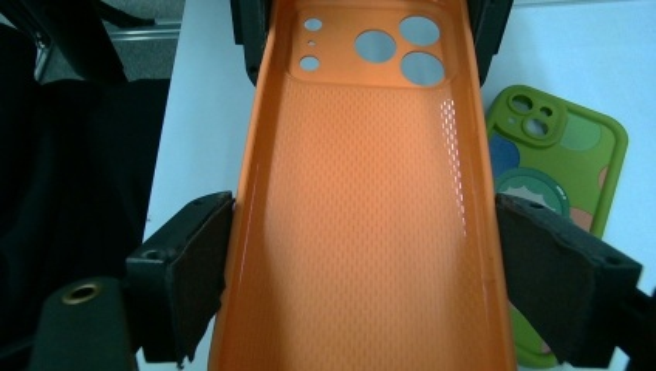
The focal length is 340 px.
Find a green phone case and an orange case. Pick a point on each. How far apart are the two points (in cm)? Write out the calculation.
Green phone case: at (559, 142), depth ≈ 19.3 cm
Orange case: at (365, 289), depth ≈ 8.6 cm
Gap in the image plane ≈ 13.4 cm
Depth gap = 19.3 - 8.6 = 10.7 cm
Total distance = √(gap in the image plane² + depth gap²) = √(13.4² + 10.7²) = 17.1 cm
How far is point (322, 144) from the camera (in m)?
0.10
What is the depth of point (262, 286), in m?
0.09
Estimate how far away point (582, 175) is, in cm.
18.4
